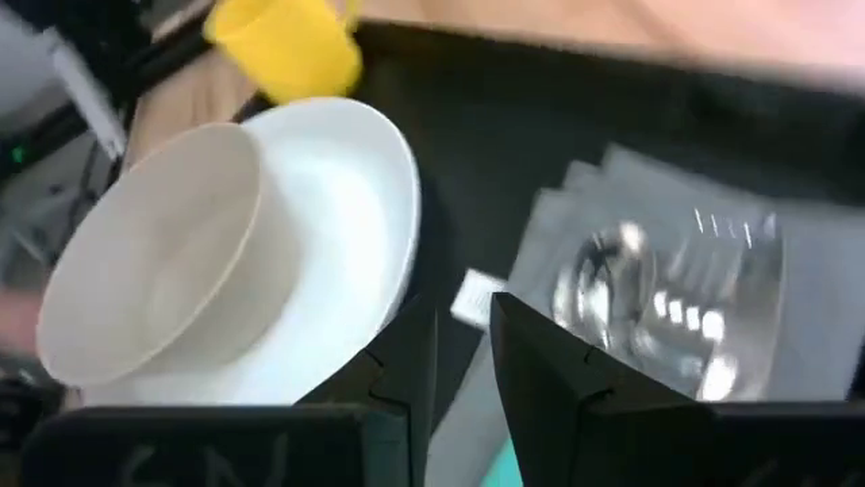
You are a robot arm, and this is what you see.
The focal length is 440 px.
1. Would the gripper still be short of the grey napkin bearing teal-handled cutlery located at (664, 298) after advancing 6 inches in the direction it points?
No
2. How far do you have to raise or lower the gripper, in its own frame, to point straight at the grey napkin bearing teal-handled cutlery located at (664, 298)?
1.6 inches down
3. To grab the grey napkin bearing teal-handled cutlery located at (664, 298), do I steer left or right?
Right
